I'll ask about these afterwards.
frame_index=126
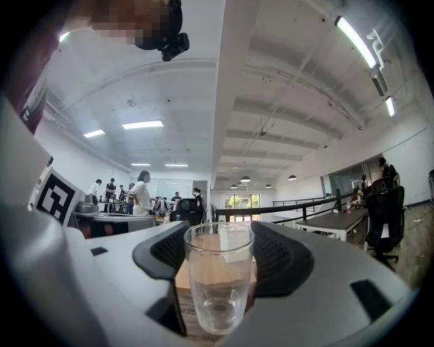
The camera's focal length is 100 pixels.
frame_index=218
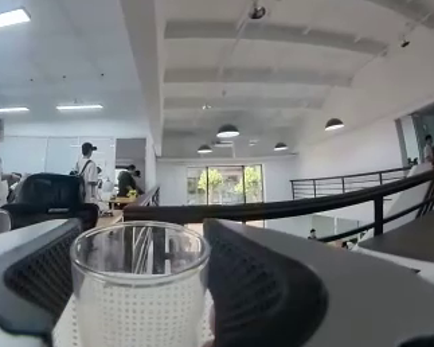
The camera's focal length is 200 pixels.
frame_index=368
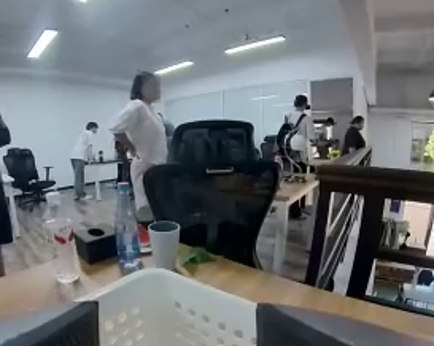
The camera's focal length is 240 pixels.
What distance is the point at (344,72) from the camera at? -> 4.45 m
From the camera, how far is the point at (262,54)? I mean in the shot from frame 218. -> 4.09 m
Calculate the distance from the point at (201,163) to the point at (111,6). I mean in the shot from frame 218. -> 5.03 m
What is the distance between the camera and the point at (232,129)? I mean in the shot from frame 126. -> 3.71 m
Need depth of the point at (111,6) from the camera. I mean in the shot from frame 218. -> 2.03 m
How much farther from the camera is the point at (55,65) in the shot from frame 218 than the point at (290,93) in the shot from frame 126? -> 1.11 m
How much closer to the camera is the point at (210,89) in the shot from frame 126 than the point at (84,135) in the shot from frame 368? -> 2.07 m
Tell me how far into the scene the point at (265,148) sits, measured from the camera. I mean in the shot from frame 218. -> 6.88 m
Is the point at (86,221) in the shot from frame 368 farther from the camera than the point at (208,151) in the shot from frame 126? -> no
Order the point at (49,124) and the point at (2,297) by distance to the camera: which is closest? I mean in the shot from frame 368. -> the point at (2,297)
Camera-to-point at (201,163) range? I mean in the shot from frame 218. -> 6.51 m
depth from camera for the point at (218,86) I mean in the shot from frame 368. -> 6.03 m
